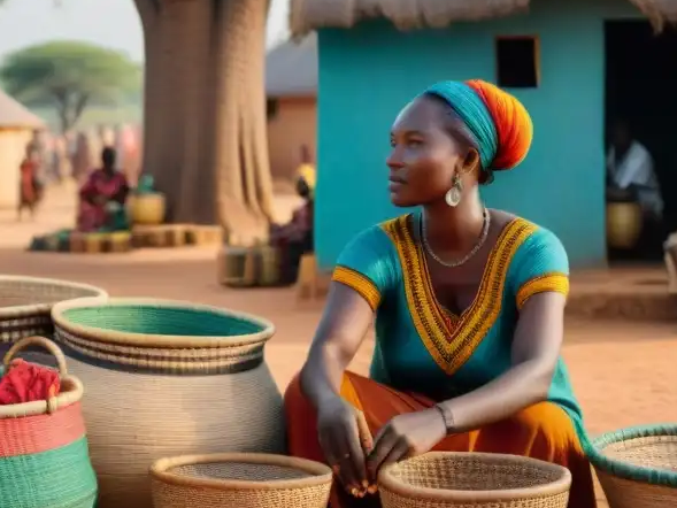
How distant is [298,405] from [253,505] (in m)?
0.55

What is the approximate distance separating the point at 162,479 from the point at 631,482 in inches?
50.7

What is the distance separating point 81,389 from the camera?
3928mm

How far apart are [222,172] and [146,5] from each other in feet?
7.44

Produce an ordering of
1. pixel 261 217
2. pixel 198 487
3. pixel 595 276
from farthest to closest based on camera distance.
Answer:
1. pixel 261 217
2. pixel 595 276
3. pixel 198 487

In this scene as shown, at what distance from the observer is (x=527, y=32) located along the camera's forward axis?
1063cm

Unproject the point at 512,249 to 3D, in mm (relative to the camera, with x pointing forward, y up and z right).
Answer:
(4271, 12, 504)

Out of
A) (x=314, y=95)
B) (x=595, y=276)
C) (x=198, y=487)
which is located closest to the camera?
(x=198, y=487)

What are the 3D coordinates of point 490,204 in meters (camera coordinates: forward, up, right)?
(10.91, 0.37, 1.13)

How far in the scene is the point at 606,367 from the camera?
26.7ft

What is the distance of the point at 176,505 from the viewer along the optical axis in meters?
3.88

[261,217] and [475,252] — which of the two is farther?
[261,217]

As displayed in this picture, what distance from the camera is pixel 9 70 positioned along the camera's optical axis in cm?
5925

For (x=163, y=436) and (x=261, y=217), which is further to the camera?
(x=261, y=217)

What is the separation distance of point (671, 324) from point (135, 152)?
27958 mm

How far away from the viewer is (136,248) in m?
16.9

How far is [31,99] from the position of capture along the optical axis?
210ft

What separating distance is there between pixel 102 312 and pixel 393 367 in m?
0.99

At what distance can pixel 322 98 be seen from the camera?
11.2m

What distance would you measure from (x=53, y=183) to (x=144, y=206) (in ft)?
58.0

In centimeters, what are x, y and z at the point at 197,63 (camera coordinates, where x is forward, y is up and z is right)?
(1754, 229, -171)

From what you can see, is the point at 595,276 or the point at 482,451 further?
the point at 595,276

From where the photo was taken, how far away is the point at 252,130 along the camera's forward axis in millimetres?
17989
